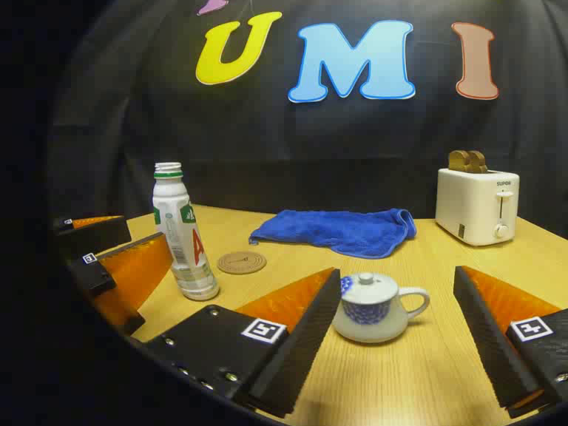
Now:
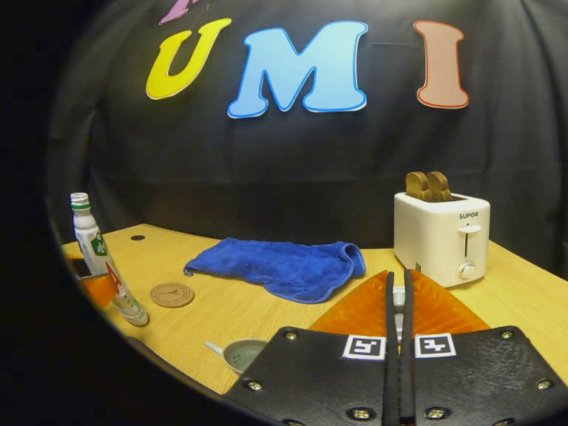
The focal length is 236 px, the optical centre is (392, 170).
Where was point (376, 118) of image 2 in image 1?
[421, 106]
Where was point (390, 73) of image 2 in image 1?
[432, 67]
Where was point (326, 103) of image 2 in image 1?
[380, 91]
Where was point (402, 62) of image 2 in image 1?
[442, 58]
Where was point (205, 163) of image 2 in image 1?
[263, 142]
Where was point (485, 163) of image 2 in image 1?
[512, 148]
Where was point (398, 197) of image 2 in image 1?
[442, 171]
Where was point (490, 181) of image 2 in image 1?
[516, 163]
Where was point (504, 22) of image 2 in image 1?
[529, 24]
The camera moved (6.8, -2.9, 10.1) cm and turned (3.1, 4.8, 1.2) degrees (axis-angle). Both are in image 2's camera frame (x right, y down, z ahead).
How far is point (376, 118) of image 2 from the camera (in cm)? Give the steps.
In image 1: (421, 106)
Lens distortion: too large to triangulate
Depth ≈ 57.9 cm
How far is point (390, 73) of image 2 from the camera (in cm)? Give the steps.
In image 1: (432, 67)
Lens distortion: too large to triangulate
Depth ≈ 58.1 cm
